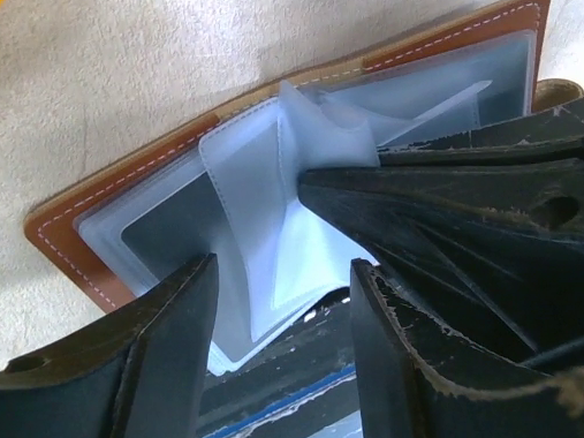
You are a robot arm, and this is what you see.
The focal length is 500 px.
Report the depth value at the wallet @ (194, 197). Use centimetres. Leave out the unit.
13.9

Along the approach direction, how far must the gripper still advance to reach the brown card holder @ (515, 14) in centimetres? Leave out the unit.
6.5

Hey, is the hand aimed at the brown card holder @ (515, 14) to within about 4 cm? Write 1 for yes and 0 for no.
0

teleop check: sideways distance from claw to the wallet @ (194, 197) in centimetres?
left: 2.4

